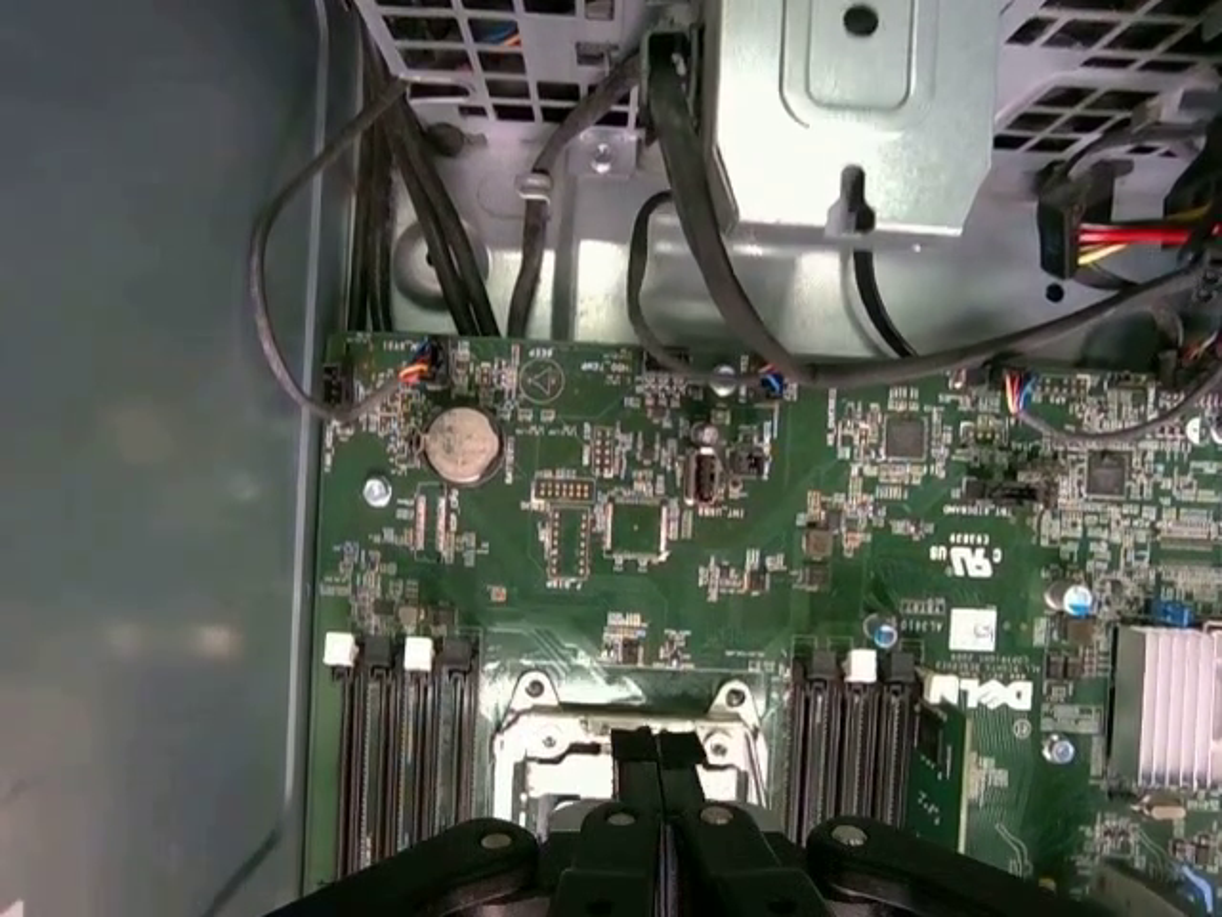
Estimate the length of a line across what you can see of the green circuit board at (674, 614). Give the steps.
Physical span: about 23.3 cm
Endpoints: (315, 612), (1142, 618)
Span in the image = sqrt((1142 - 315)^2 + (618 - 612)^2) = 827 px
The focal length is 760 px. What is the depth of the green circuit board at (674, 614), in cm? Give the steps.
Depth = focal length * physical span / span in the image = 760 * 23.3 / 827 = 21.4 cm
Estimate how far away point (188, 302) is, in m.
0.14
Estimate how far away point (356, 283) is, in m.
0.22
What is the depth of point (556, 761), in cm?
20.5
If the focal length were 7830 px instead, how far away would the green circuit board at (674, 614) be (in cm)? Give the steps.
Depth = focal length * physical span / span in the image = 7830 * 23.3 / 827 = 220.6 cm
